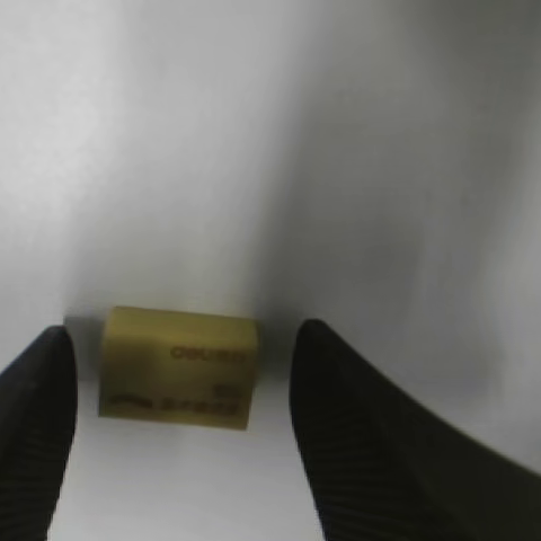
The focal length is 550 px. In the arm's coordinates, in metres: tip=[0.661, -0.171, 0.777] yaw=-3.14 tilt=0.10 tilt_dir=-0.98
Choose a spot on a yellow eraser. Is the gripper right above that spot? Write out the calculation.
Yellow eraser: pixel (179, 366)
Where the gripper would land: (185, 365)
Offset right in the image ≈ -0.001 m
Offset up in the image ≈ 0.006 m
Image right, in the arm's axes = (cos(yaw), sin(yaw)) = (cos(-3.14), sin(-3.14)) = (-1.000, -0.002)
Image up, in the arm's axes = (-sin(yaw), cos(yaw)) = (0.002, -1.000)
Move = offset right × image right + offset up × image up = -0.001 × (-1.000, -0.002) + 0.006 × (0.002, -1.000) = (0.001, -0.006) m
Target = tip + move = (0.661, -0.171) + (0.001, -0.006) = (0.662, -0.177) m
Length of the move = √(0.001² + (-0.006)²) = 0.006 m
Lined up (within 0.02 m)? 0.006 < 0.02, so yes
